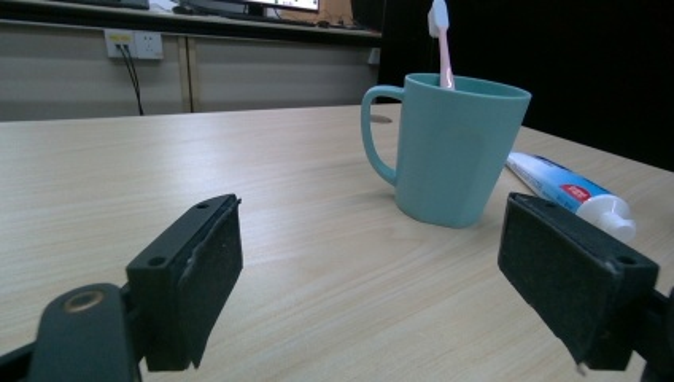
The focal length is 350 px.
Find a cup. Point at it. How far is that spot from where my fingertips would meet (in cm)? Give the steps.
Where the fingertips would meet: at (366, 214), depth ≈ 11.4 cm
Cup: at (460, 123), depth ≈ 21.9 cm
Forward = object depth - fingertip depth = 21.9 - 11.4 = 10.5 cm
Right of the fingertips ≈ 6.9 cm
Down from the fingertips ≈ -5.1 cm
Straight-line distance = √(forward² + right² + down²) = √(10.5² + 6.9² + (-5.1)²) = 13.6 cm
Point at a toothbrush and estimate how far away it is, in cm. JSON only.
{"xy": [439, 19], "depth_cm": 28.7}
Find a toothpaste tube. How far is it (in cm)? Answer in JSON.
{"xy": [555, 183], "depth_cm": 30.1}
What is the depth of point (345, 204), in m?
0.28
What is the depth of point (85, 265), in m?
0.19
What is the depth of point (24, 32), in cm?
103.1
